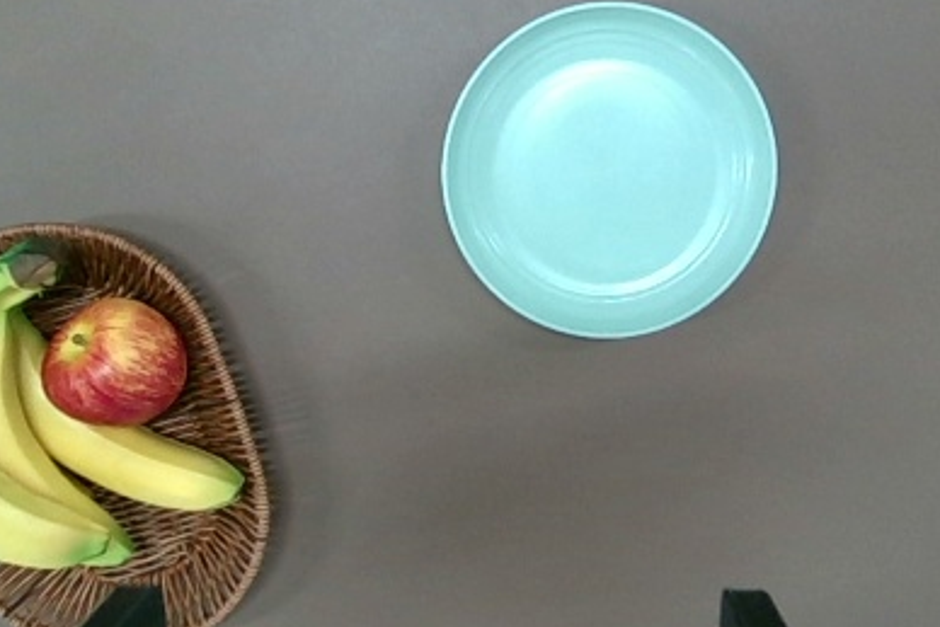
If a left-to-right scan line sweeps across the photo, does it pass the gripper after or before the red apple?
after

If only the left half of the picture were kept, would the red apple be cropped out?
no

